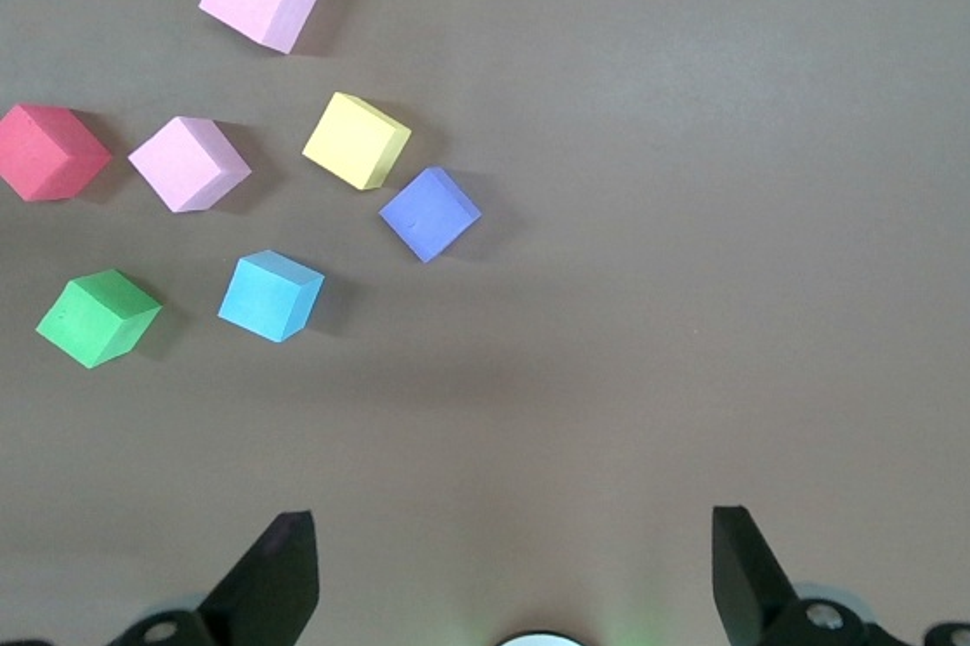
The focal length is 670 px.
What's the camera's distance to the red-pink block near column 52, row 155, in inches?
23.1
Jaw opening for the light blue block near column 271, row 294, in inches?
2.9
What does the green block near column 98, row 320 measure across, in inches?
3.2
